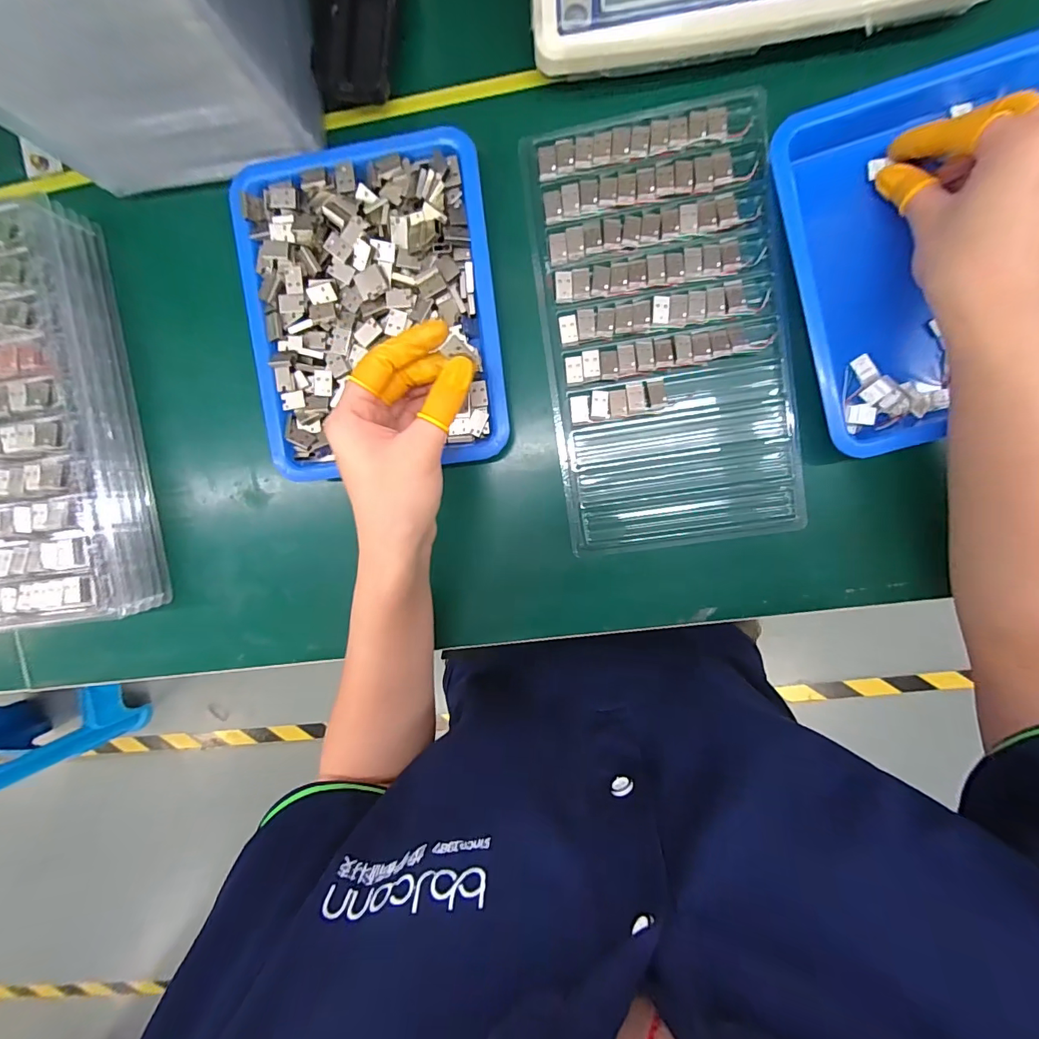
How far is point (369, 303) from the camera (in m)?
0.30
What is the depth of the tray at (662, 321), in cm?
31.2
